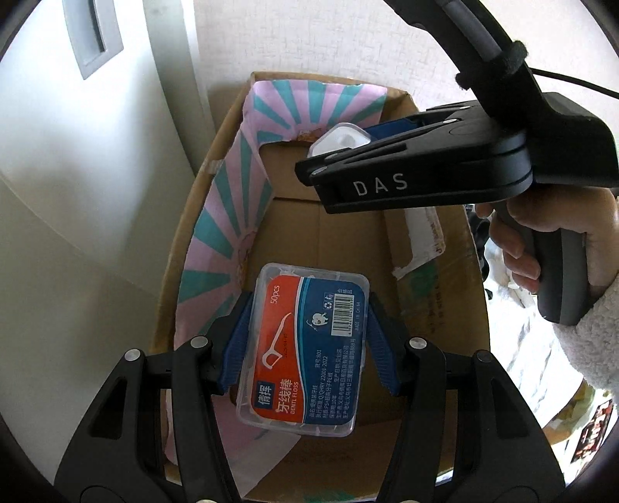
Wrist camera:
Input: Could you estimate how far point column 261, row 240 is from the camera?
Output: About 23.5 cm.
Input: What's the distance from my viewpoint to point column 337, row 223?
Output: Close to 25.1 cm.
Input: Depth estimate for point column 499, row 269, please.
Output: Its depth is about 25.2 cm.
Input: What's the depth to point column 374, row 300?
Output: It's roughly 10.8 cm from the lens.
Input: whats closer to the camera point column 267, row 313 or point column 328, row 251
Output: Point column 267, row 313 is nearer.
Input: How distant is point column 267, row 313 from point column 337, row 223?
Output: It comes to 16.4 cm.
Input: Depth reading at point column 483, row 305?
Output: The depth is 11.2 cm.
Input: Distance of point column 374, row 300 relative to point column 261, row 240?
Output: I get 15.3 cm.
